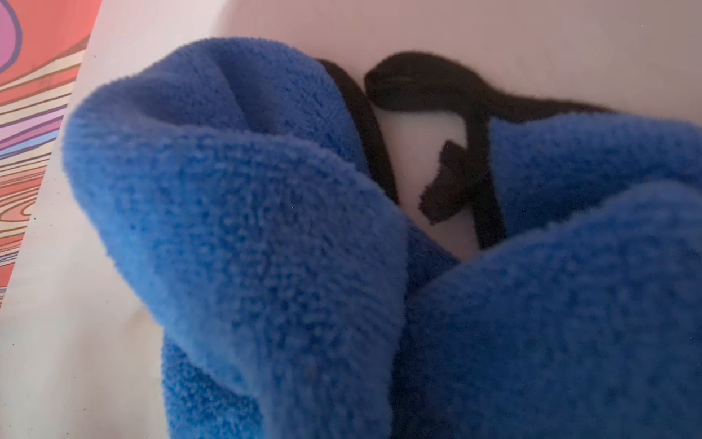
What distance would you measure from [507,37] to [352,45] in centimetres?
5.2

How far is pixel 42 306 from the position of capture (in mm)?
439

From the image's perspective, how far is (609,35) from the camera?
0.09m

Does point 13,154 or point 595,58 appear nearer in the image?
point 595,58

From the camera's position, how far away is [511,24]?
3.79 inches

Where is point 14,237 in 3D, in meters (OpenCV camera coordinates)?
(-0.498, 0.025, 0.534)

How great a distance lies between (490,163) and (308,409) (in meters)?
0.07

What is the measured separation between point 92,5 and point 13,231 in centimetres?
38.9

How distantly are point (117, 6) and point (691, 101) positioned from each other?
0.32m

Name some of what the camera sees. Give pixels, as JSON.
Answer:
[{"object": "blue cloth", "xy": [565, 304]}]

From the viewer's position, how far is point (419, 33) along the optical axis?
112 mm

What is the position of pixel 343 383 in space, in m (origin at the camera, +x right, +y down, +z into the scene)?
(-0.002, 0.025, 0.065)

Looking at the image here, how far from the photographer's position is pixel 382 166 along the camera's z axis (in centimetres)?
11.9

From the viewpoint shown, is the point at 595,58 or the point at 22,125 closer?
the point at 595,58

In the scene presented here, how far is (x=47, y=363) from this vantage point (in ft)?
1.44

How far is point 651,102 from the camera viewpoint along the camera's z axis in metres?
0.08

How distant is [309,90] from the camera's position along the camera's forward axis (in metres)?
0.11

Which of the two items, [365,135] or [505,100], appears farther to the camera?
[365,135]
